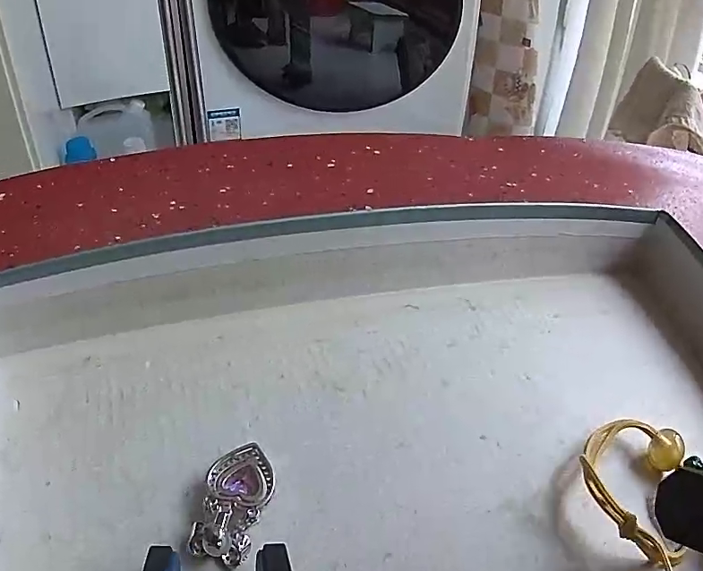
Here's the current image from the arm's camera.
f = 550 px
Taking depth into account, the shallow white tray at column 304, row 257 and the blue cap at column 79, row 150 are 36 inches apart.
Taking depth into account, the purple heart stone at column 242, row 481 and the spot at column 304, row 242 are 3 inches apart.
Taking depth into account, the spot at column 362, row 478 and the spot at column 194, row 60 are 32 inches apart.
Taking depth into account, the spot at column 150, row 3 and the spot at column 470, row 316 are 39 inches apart.
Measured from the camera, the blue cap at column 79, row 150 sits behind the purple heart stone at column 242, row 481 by 31 inches.
